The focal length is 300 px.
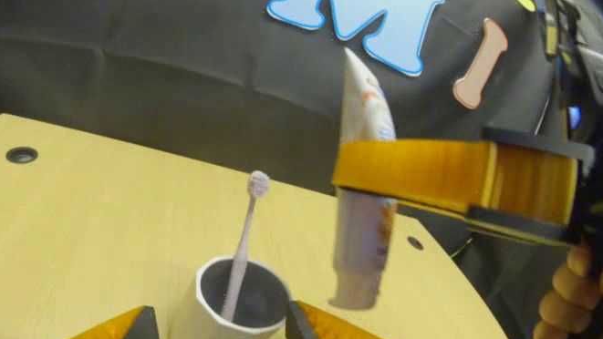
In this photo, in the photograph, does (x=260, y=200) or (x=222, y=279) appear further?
(x=260, y=200)

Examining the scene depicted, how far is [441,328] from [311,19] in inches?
28.01

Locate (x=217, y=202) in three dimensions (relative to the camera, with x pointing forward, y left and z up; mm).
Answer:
(483, 143, -65)

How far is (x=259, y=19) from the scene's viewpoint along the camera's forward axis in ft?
1.65

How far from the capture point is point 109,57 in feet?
1.45

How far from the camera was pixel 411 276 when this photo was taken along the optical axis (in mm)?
550

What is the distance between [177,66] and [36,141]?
32.5 cm

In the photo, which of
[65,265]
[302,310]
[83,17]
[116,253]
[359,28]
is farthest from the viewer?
[359,28]

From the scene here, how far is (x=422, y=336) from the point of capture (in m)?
0.38

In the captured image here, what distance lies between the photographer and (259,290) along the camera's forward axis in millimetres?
231

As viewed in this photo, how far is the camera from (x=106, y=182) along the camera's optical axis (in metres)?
0.38

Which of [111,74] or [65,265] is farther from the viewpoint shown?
[111,74]

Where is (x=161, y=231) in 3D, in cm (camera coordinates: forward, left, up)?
(34.9, 18.5, -9.4)

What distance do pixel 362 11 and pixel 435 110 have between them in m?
0.34

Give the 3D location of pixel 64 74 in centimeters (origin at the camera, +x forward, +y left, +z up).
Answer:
(41.6, 45.5, 23.8)

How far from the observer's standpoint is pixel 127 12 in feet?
1.33

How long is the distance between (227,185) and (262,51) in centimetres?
31.3

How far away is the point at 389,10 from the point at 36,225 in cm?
79.1

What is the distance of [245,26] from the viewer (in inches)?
19.84

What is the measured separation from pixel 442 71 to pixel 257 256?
0.68 meters

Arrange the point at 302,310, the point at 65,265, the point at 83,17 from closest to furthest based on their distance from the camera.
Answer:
the point at 302,310
the point at 65,265
the point at 83,17

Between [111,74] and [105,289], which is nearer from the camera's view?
[105,289]

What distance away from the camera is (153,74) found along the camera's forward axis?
49.1cm
